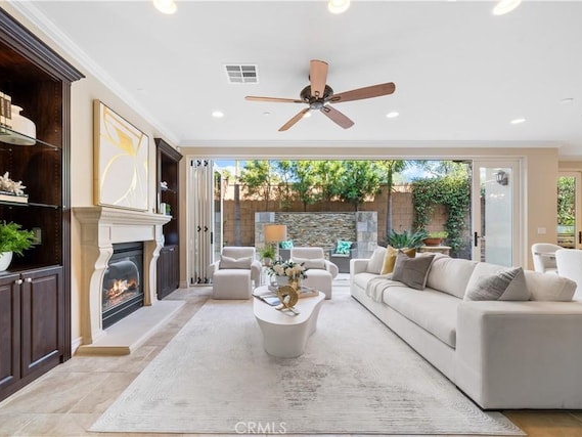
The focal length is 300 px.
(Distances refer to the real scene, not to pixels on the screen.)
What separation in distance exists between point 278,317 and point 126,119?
288 cm

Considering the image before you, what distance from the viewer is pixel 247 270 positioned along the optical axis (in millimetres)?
4801

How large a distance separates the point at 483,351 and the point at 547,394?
1.48 feet

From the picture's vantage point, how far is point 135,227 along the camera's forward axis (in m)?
3.40

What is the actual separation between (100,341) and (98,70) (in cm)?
257

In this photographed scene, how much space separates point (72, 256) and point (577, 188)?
29.6ft

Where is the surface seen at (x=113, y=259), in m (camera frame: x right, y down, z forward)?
(-1.98, 0.45, 3.24)

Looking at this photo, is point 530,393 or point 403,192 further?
point 403,192

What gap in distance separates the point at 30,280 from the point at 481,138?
21.0 ft

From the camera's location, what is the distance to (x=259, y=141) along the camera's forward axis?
5391 millimetres

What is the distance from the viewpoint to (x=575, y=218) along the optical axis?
6.62 m

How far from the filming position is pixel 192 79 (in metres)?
3.06

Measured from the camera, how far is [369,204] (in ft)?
25.3

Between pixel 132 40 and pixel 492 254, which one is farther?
pixel 492 254

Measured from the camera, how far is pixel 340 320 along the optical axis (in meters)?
3.56

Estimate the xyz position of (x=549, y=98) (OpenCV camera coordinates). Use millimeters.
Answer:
(3087, -1434, 3766)

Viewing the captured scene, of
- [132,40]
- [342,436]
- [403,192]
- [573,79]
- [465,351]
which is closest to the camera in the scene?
[342,436]

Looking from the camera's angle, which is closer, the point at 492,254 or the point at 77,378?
the point at 77,378

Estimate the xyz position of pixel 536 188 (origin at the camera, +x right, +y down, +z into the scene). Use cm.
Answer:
(439, -53, 563)

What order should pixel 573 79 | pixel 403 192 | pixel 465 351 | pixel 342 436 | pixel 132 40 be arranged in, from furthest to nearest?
pixel 403 192 → pixel 573 79 → pixel 132 40 → pixel 465 351 → pixel 342 436

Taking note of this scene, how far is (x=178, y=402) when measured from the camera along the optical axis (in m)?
1.84

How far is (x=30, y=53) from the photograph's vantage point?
2.01m

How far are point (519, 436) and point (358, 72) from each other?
295 centimetres
